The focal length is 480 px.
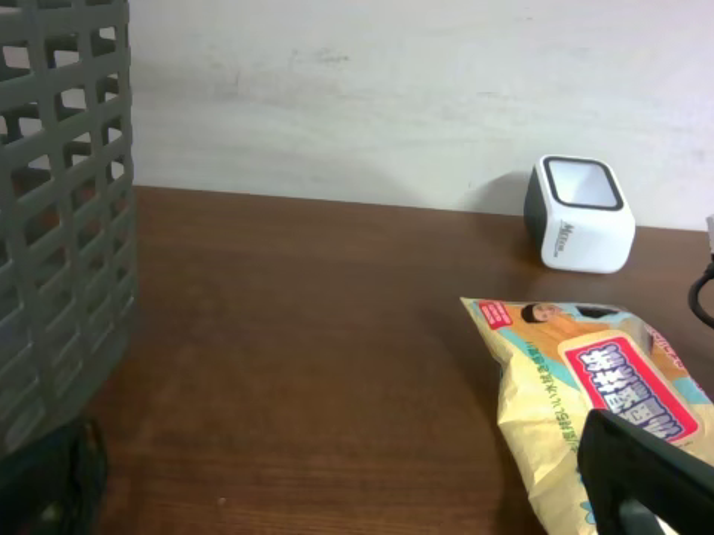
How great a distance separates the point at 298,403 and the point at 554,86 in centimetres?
46.8

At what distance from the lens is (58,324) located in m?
0.24

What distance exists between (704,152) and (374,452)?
569 mm

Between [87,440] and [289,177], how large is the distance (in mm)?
561

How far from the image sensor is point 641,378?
30.0 cm

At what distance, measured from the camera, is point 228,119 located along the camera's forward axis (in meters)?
0.59

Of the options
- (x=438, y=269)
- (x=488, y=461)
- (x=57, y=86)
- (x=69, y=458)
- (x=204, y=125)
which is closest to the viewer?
(x=69, y=458)

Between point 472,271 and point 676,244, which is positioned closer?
point 472,271

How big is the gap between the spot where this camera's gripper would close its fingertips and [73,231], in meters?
0.21

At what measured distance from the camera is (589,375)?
30.5 centimetres

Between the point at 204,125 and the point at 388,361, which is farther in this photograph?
the point at 204,125

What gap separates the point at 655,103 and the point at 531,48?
0.16m

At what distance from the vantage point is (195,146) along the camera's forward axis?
23.99 inches

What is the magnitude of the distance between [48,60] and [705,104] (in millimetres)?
659

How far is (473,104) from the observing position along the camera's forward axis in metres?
0.58

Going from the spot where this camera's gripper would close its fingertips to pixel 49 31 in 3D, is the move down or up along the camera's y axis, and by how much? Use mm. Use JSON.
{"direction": "up", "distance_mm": 135}

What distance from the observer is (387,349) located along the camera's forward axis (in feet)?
1.26

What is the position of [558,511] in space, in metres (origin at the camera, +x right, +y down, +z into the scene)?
(0.104, 0.126, 0.248)

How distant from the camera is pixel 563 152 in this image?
60.0cm

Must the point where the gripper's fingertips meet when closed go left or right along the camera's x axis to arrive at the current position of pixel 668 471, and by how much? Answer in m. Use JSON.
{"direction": "right", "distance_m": 0.050}

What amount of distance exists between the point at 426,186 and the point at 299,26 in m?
0.24

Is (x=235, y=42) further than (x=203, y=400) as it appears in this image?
Yes

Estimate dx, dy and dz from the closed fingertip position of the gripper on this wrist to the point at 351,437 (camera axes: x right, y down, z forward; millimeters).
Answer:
(0, 75, 212)

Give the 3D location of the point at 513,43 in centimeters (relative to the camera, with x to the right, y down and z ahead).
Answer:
(17.5, -25.1, 54.2)

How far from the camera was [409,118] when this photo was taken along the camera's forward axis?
0.59 metres

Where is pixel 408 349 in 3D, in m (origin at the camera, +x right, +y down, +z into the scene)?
(0.041, 0.066, 0.386)

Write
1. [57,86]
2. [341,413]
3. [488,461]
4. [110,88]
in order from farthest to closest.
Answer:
[341,413]
[488,461]
[110,88]
[57,86]
